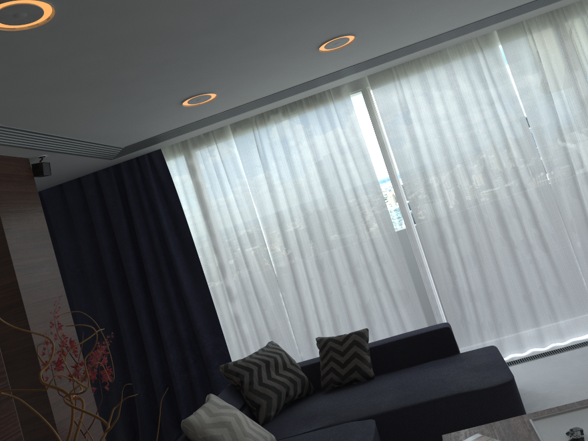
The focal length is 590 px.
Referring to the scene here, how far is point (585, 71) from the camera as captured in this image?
4.59m

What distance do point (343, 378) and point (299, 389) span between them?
1.06 feet

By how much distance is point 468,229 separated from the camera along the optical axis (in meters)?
4.79

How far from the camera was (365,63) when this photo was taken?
4437mm

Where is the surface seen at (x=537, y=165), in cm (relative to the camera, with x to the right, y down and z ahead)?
(197, -44, 470)

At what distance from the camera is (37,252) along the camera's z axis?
4041mm

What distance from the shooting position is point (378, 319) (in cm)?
508

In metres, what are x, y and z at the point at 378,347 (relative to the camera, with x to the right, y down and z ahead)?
(0.62, 0.93, 4.41)

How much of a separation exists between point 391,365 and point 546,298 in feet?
4.62

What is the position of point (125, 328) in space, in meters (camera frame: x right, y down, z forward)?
(-1.50, 0.96, 5.37)

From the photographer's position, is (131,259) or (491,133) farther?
(131,259)

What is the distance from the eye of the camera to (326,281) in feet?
16.7

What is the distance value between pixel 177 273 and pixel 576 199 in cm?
340

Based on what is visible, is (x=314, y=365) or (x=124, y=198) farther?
(x=124, y=198)

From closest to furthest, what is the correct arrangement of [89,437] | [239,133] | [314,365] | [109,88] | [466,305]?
[109,88], [89,437], [314,365], [466,305], [239,133]

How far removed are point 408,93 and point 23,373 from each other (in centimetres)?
352

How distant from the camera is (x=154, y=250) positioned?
17.5 ft

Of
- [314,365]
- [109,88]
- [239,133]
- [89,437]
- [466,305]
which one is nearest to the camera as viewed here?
[109,88]

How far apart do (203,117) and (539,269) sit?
2934mm

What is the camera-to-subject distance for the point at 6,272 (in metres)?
3.79

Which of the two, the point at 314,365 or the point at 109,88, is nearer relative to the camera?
the point at 109,88

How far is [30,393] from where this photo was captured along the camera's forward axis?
12.4ft

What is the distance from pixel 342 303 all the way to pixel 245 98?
6.36 feet
